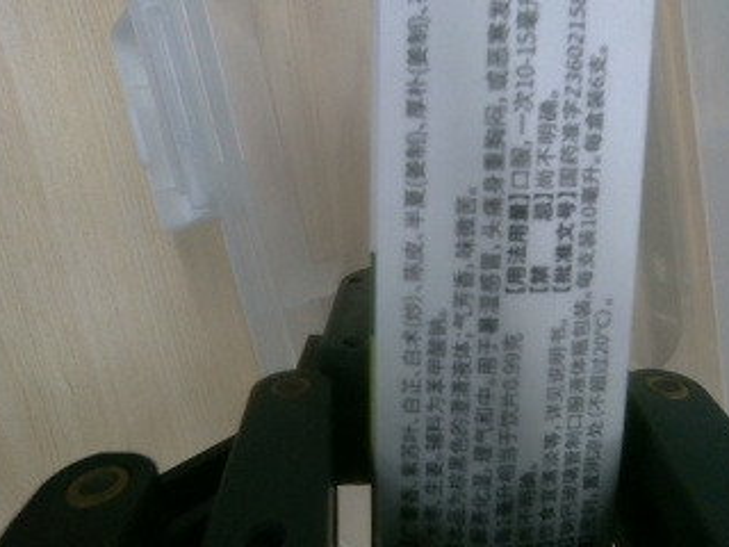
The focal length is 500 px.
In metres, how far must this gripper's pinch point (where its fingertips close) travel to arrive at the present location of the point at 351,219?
0.129

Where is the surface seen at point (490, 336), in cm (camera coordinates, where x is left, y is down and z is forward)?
(-1.6, 0.8, 6.0)

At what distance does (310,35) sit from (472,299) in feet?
0.648

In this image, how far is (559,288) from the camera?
5.9cm

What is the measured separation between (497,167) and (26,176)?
0.786 feet

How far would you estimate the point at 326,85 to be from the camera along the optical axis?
0.224 m

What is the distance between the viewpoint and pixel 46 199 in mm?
230

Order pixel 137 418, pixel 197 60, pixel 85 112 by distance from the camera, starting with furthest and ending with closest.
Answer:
1. pixel 137 418
2. pixel 85 112
3. pixel 197 60

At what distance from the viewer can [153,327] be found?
24.1 cm

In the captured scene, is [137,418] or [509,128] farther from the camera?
[137,418]

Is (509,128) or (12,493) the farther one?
(12,493)

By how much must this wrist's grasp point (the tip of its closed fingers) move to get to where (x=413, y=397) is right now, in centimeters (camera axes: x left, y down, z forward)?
(1.1, 0.9, -4.9)

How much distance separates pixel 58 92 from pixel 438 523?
23.9cm

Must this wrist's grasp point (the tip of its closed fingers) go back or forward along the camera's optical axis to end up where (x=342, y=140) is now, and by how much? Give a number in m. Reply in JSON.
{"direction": "forward", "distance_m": 0.117}

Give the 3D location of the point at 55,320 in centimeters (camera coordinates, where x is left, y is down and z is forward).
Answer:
(14.2, 2.2, 23.9)

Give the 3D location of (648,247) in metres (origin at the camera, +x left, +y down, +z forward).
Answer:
(-0.143, -0.013, 0.239)

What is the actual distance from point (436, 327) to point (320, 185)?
0.590ft

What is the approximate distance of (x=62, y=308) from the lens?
238 mm

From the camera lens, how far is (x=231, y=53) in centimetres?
22.1

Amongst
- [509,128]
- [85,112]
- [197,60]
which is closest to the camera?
[509,128]

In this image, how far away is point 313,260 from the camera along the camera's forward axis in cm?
23.7

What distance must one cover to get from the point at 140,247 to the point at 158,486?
0.624 ft

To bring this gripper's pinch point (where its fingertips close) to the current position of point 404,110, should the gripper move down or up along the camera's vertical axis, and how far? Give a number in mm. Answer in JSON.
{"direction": "up", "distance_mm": 25}

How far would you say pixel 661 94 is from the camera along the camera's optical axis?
0.226 metres

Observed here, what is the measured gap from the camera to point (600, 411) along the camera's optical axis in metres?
0.063

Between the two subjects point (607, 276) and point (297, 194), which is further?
point (297, 194)

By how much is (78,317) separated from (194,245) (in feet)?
0.210
